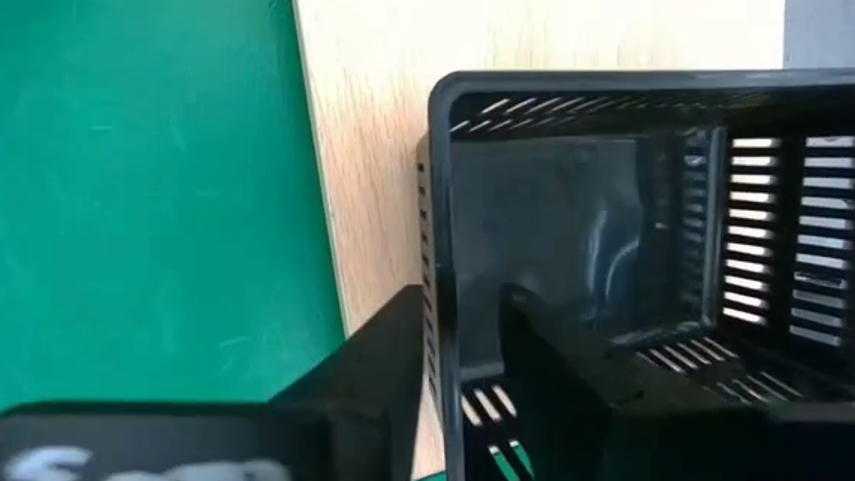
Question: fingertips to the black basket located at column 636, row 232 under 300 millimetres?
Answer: yes

